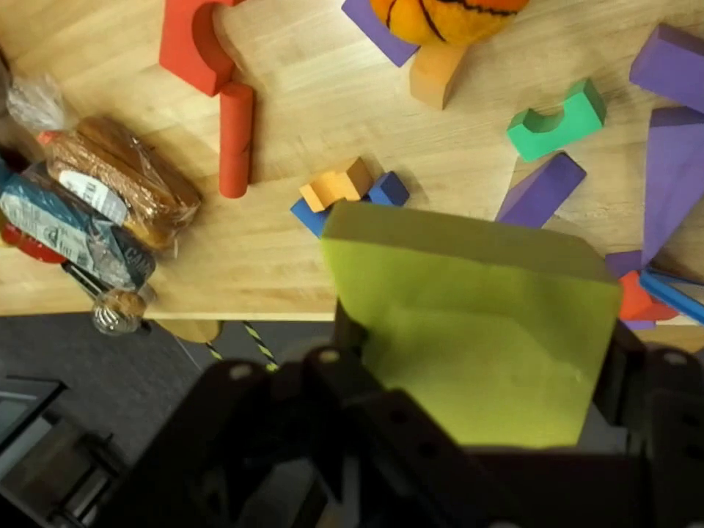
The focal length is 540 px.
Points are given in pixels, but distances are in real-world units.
Next, the distance between the point at (78, 443) and the point at (131, 435).
=> Somewhere around 38.5 in.
Distance of the point at (541, 223) from the lens?
=> 20.2 in from the camera.
Can you tell how far the point at (131, 435) is from the camera?
=> 210.1 in or so.
what's the real distance the point at (326, 103) to the point at (541, 223)
=> That's roughly 10.5 in.
I need to know if the point at (124, 141) is closer than 15 in to the camera.
=> nope
Looking at this photo, what's the depth of the point at (474, 202)?
=> 23.3 in, roughly.
How far back is the point at (326, 103) relative to the point at (577, 82), as seen by the camera?
=> Just about 5.4 in.
